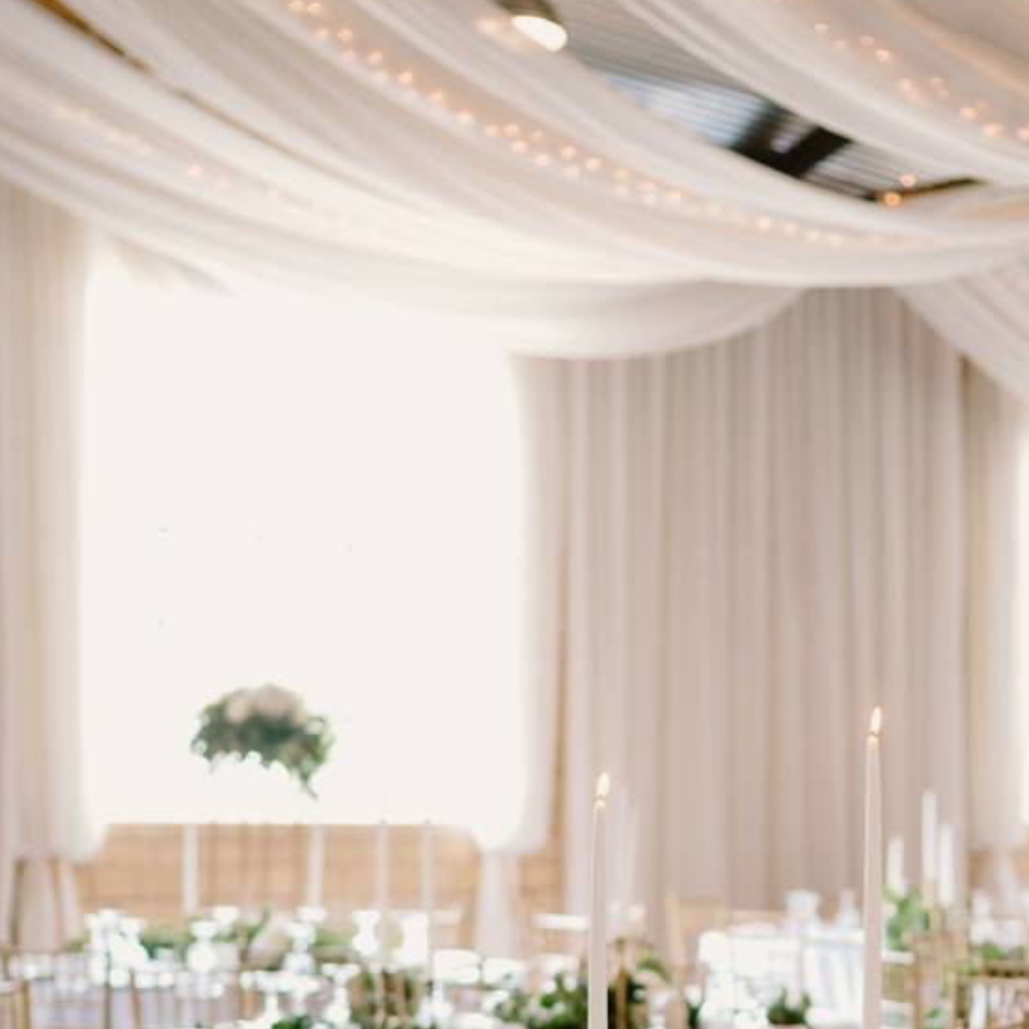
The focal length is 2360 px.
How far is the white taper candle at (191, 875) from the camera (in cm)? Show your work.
Endpoints: (190, 823), (190, 915)
Physical span: about 33.0 cm
Span in the image = 915 - 823 = 92 px
Depth = focal length * physical span / span in the image = 2360 * 33.0 / 92 = 846.5 cm
